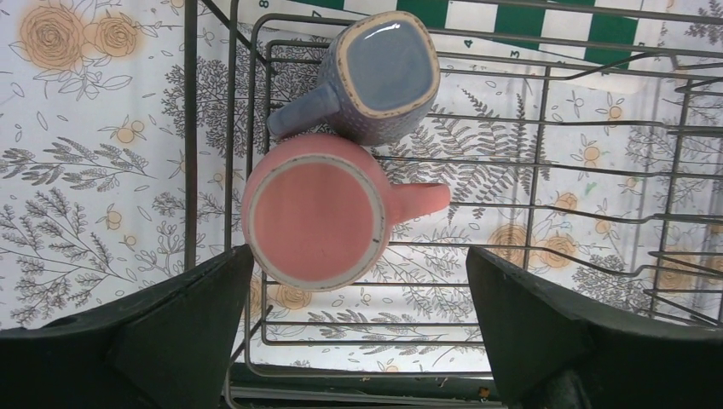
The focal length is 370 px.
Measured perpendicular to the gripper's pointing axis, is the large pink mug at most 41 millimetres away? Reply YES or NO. YES
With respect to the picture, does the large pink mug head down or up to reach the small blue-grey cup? up
